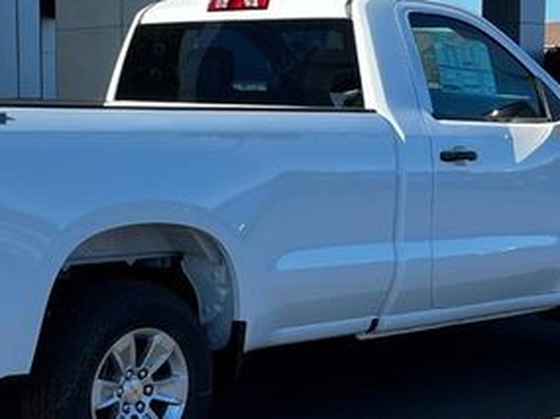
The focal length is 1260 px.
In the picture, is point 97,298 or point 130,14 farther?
point 130,14

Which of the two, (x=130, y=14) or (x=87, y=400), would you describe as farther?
(x=130, y=14)

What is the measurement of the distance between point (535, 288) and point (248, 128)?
2.42 m

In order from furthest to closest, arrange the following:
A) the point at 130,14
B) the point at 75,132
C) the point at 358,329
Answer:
the point at 130,14 → the point at 358,329 → the point at 75,132

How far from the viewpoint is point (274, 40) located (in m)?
6.81

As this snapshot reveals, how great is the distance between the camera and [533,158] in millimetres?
7003

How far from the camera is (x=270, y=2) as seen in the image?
6.81 metres

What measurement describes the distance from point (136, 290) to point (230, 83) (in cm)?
205

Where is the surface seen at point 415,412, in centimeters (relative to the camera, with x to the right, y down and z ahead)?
(71, 107, 676)

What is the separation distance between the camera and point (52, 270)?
476cm

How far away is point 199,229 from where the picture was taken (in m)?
5.31

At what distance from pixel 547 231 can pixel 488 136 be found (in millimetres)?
741

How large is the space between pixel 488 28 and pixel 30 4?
8366mm

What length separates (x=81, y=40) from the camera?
39.6 feet

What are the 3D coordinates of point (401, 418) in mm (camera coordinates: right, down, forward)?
(626, 1079, 6631)

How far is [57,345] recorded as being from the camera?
4920 millimetres

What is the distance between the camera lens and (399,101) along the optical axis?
6335 mm

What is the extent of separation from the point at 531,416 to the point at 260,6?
258cm

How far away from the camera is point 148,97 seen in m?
7.27

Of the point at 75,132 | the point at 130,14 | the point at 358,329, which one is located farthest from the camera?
the point at 130,14

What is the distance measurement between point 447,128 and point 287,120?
3.81ft

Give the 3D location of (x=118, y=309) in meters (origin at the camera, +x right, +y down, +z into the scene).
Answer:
(-0.65, 0.41, 5.06)

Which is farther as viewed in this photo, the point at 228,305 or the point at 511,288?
the point at 511,288
